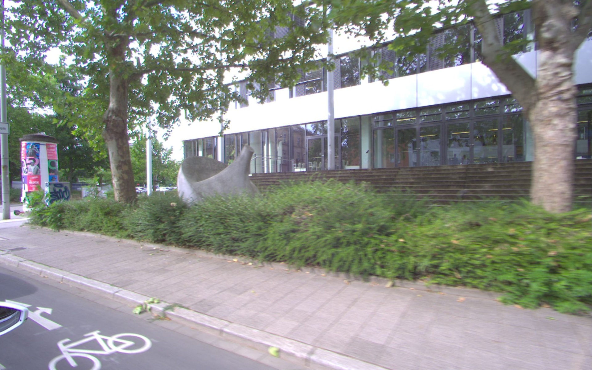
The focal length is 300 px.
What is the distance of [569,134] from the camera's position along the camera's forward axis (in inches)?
142

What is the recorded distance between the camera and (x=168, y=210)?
6.86 m

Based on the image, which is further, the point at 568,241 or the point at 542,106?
the point at 542,106

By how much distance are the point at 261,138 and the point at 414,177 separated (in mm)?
13003

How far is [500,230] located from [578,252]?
80 centimetres

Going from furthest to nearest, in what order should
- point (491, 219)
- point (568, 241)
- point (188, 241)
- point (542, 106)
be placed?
point (188, 241) → point (491, 219) → point (542, 106) → point (568, 241)

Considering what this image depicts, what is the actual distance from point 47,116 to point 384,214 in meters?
46.6

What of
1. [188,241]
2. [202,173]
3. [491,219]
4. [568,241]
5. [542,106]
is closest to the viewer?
[568,241]

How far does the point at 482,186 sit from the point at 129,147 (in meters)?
11.1

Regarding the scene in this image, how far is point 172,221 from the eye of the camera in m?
6.69

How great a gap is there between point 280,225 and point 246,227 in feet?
2.27

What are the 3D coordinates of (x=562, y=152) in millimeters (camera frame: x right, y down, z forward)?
(3208, -444, 3643)

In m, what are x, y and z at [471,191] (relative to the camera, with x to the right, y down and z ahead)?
(5.57, 0.04, 9.61)

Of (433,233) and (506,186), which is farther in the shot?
(506,186)

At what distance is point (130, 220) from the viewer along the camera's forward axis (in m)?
7.72

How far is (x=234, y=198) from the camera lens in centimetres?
689

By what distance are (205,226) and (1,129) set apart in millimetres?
14039

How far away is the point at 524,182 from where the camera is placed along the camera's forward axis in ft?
30.9

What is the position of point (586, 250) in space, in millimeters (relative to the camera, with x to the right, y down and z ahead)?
(3077, 615, 3213)

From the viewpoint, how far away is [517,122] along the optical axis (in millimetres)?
20668

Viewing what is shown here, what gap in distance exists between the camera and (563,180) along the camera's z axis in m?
3.66

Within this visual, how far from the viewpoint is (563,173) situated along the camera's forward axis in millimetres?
3662
